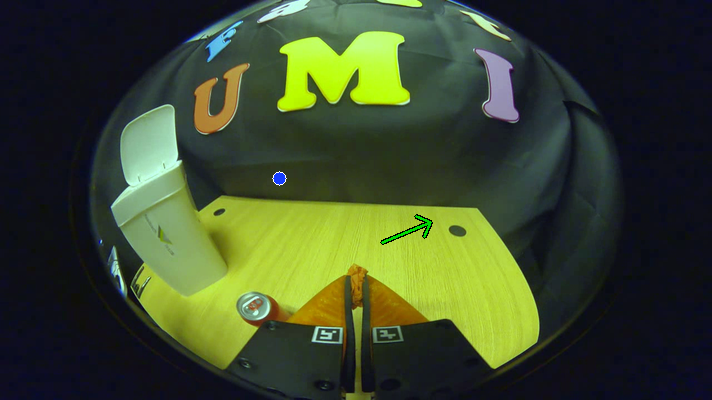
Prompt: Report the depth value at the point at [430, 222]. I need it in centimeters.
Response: 53.4 centimeters

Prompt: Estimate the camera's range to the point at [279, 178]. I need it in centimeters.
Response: 56.9 centimeters

